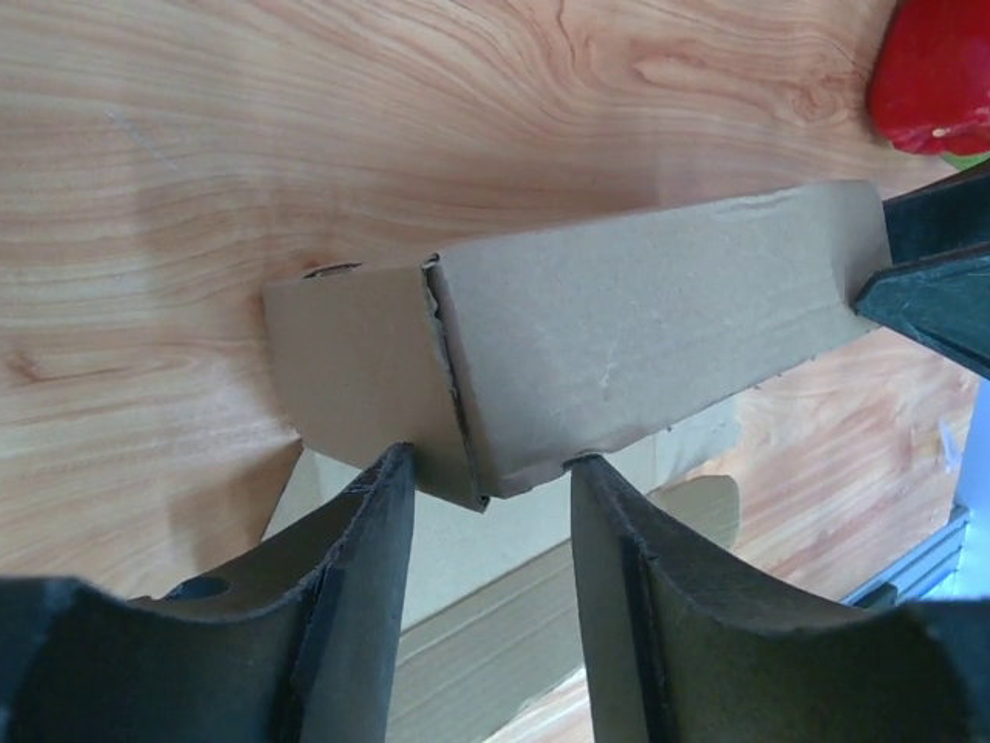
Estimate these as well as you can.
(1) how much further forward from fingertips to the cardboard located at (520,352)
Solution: 0.6cm
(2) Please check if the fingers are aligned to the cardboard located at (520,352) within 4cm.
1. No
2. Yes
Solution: 2. Yes
